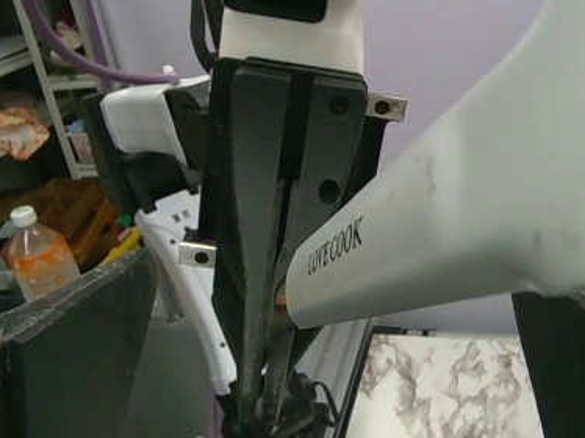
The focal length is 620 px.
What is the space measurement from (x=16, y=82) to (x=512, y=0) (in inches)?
101.13

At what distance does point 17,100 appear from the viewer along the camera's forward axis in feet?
8.764

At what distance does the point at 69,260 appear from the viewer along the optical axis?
37.30 inches

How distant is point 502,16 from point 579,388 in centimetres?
61.6

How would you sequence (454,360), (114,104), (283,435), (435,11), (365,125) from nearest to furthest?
(365,125), (114,104), (283,435), (435,11), (454,360)

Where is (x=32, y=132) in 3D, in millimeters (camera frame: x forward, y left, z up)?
(2640, 1078, 366)

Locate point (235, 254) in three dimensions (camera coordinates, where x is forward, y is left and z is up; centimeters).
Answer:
(24.2, 2.1, -1.3)

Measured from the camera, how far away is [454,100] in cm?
70.2

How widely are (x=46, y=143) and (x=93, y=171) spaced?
26.2 cm

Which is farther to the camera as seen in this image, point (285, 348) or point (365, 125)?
point (365, 125)

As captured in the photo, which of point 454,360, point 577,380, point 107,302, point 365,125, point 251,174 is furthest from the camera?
point 454,360

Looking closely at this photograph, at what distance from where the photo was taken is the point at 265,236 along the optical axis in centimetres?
22.2

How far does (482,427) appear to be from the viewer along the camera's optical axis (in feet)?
2.236

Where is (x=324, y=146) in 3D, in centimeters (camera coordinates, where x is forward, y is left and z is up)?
(22.9, -1.2, 2.7)

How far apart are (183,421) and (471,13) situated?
58.7 centimetres

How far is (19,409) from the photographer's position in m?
0.100

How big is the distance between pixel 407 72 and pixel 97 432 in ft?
2.090

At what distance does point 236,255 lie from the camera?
0.239 m

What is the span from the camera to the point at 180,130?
0.401 meters

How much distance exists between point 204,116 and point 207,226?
117mm

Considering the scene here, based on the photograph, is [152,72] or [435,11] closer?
[435,11]

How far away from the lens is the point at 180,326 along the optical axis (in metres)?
0.948

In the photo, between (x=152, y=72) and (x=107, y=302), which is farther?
(x=152, y=72)
